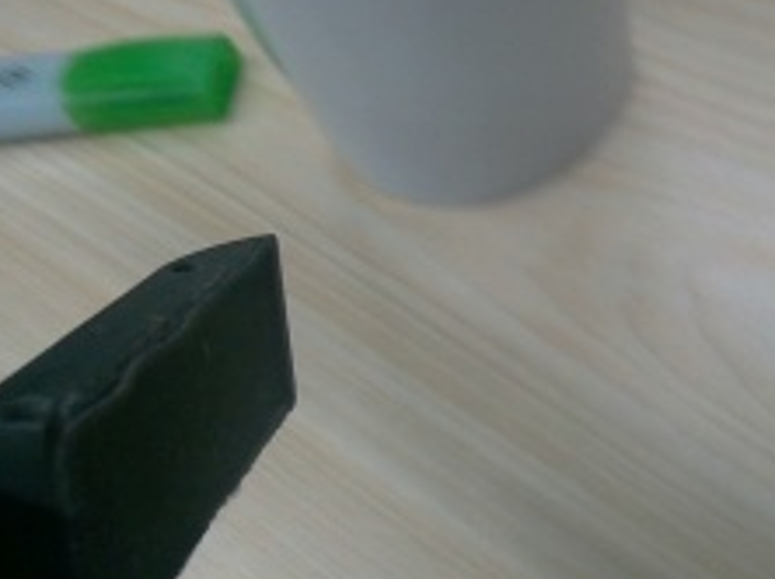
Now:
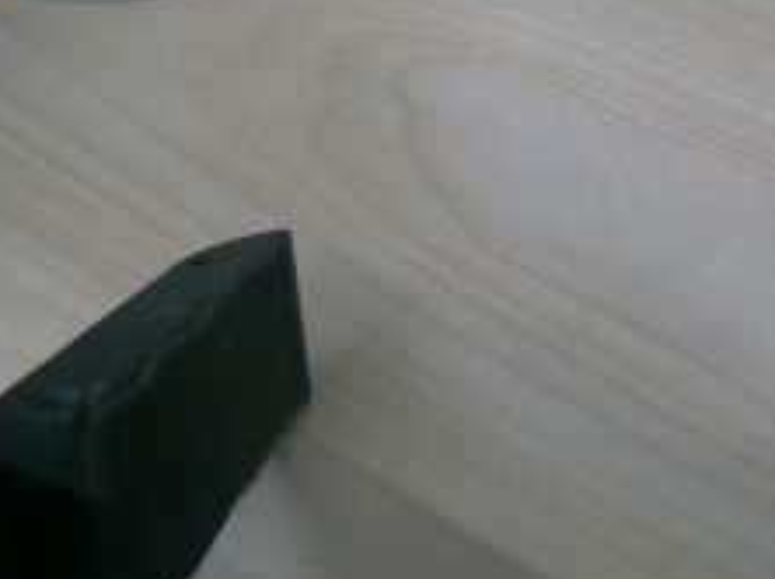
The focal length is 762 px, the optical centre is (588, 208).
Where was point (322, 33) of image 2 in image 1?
[624, 234]
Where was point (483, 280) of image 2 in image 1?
[771, 436]
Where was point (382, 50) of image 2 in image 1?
[671, 249]
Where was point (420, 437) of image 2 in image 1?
[739, 557]
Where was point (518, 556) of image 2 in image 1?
out of view
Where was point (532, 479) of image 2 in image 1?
out of view
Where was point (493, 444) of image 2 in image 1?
out of view
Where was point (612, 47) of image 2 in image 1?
out of view
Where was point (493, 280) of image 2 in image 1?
out of view
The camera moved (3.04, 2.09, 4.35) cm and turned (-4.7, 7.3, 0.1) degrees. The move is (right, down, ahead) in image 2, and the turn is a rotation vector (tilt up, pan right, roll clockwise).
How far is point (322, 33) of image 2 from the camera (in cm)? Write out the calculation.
Same point in image 1: (624, 234)
Lens distortion: small
With the camera's turn undone = (624, 234) rotated by (4.7, -7.3, -0.1) degrees = (527, 171)
Shift in x = 527 − 322 = 205 px
Pixels from centre = 527 − 588 = -61 px
Depth = (focal length × move right − pixels from centre × move ahead) / shift = (762 × 3.04 − (-61) × 4.35) / 205 = (2316.48 − (-265.35)) / 205 = 2581.83 / 205 = 12.6 cm
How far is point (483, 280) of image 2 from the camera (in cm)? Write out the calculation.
Same point in image 1: (771, 436)
Lens distortion: small
With the camera's turn undone = (771, 436) rotated by (4.7, -7.3, -0.1) degrees = (668, 365)
Shift in x = 668 − 483 = 185 px
Pixels from centre = 668 − 588 = 80 px
Depth = (focal length × move right − pixels from centre × move ahead) / shift = (762 × 3.04 − 80 × 4.35) / 185 = (2316.48 − 348) / 185 = 1968.48 / 185 = 10.6 cm
